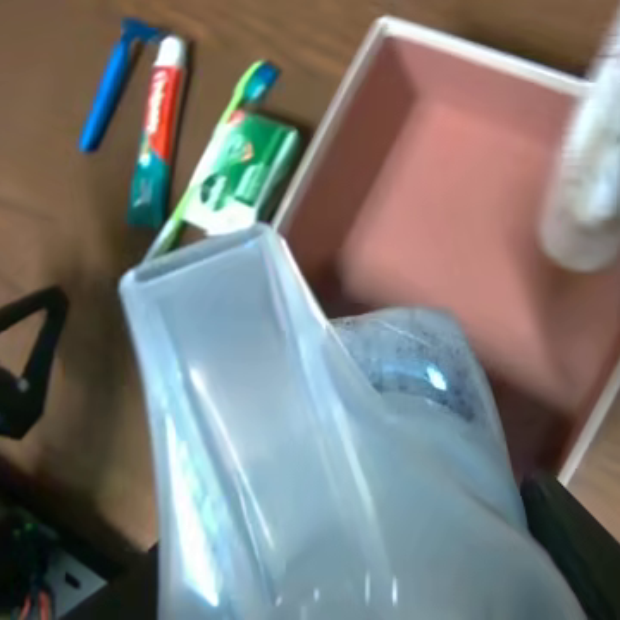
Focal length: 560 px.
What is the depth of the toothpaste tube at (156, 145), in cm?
42.8
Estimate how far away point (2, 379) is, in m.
0.296
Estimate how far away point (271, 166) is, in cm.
38.0
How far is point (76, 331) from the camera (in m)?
0.439
